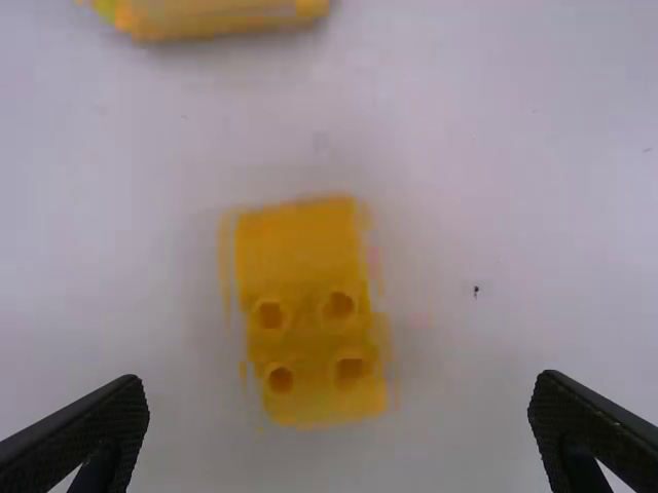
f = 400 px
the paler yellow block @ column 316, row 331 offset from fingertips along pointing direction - 0.8 centimeters.
